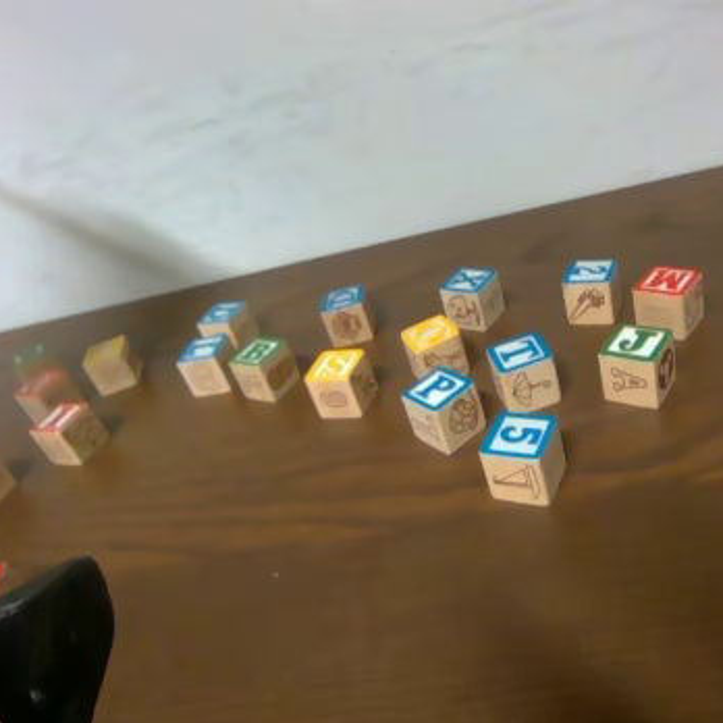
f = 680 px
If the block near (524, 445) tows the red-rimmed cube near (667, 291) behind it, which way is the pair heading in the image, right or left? left
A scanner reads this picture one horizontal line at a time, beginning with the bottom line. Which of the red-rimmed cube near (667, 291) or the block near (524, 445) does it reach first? the block
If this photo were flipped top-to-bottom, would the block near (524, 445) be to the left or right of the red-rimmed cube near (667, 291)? left
